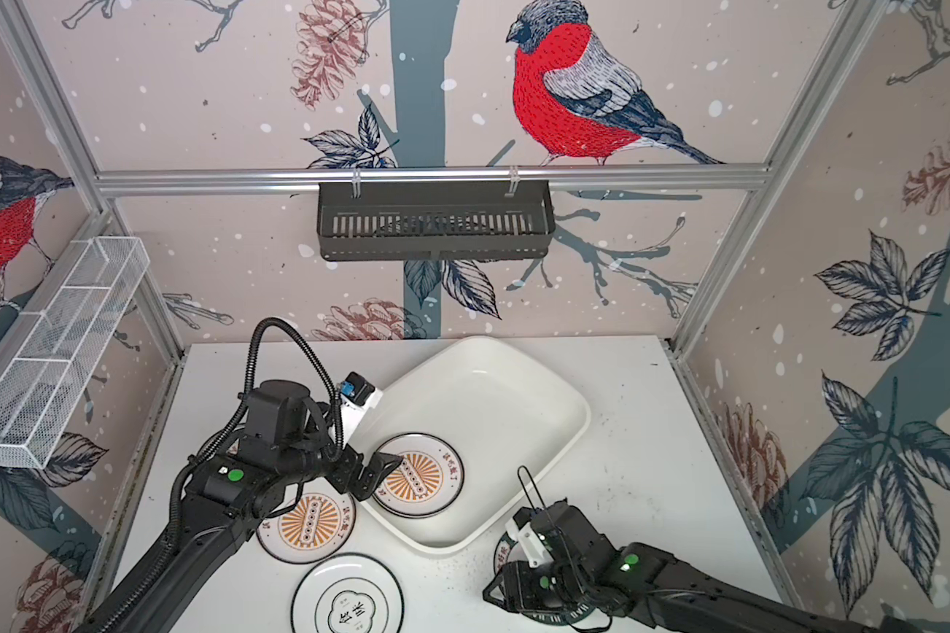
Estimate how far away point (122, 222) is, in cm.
101.2
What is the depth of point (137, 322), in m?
1.147
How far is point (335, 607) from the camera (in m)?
0.854
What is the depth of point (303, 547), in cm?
92.3
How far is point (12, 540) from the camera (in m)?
0.780
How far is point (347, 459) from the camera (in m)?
0.666
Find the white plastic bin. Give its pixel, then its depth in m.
(510, 418), 1.069 m
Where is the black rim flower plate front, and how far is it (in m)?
(348, 612), 0.850 m
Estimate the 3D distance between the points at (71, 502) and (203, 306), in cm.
49.7
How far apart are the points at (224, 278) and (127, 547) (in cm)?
57.0
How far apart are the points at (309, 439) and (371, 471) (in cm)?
8.8
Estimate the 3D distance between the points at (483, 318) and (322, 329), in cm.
37.6
